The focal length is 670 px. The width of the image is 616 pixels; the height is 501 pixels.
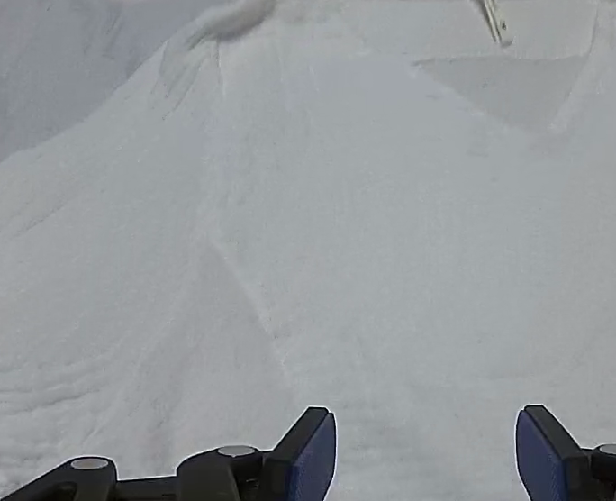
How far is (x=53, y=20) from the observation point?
39.2 cm

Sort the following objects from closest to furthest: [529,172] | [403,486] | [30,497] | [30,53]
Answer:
1. [30,497]
2. [403,486]
3. [529,172]
4. [30,53]

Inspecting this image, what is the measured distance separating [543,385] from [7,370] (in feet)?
0.726

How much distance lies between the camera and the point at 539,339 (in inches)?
10.43

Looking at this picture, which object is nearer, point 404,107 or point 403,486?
point 403,486

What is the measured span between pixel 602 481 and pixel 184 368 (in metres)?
0.185

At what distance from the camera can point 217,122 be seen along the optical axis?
1.092 feet

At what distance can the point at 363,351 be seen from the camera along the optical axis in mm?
261

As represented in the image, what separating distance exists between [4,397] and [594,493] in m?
0.235

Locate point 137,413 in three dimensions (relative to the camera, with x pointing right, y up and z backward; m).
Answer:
(-0.067, -0.061, -0.248)

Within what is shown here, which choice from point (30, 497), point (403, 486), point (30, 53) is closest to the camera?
point (30, 497)

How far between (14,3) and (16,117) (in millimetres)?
116

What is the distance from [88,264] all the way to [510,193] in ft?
0.648

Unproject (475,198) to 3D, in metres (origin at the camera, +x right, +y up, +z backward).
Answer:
(0.077, 0.024, -0.303)

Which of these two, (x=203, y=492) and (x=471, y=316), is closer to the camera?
(x=203, y=492)

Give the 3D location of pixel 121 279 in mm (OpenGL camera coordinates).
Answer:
(-82, -12, -285)

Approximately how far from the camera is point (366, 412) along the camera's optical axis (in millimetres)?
248

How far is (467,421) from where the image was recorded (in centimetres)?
24.6

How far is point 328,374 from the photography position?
0.255 meters

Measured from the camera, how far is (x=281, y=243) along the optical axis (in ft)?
0.943

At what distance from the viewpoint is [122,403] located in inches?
9.92

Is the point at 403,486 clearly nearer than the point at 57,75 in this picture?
Yes

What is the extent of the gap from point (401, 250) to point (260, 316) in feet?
0.220
